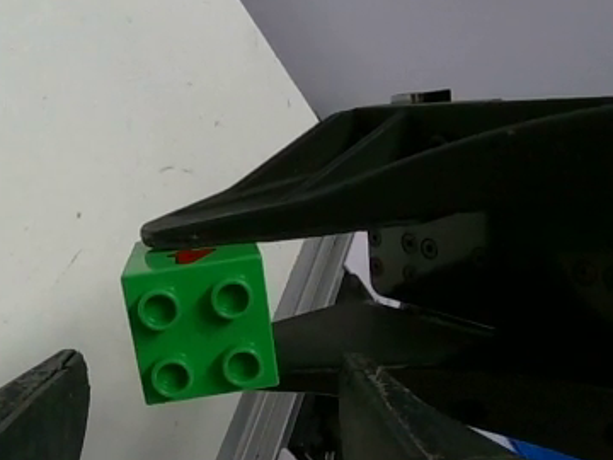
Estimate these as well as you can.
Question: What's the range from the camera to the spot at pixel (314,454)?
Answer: 49.2 centimetres

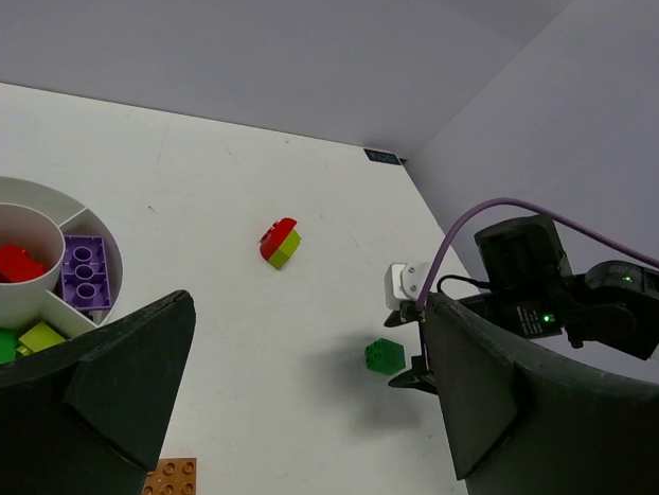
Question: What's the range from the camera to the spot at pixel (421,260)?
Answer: 75.7 centimetres

